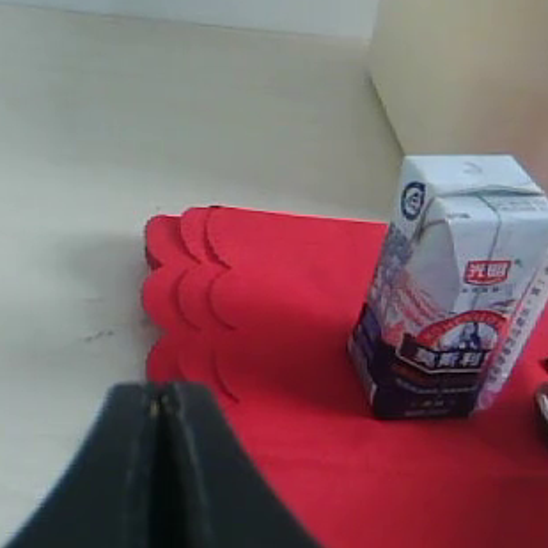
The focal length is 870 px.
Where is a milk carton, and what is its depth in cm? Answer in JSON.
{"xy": [474, 231], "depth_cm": 29.3}
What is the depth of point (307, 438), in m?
0.338
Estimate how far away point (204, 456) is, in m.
0.094
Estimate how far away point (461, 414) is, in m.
0.352
